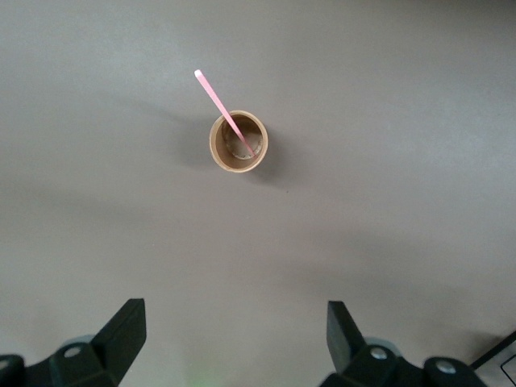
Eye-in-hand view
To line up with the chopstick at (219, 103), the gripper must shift left.
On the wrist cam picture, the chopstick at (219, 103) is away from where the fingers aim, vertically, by 14.5 cm up.
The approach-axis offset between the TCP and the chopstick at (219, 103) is 23.4 cm.
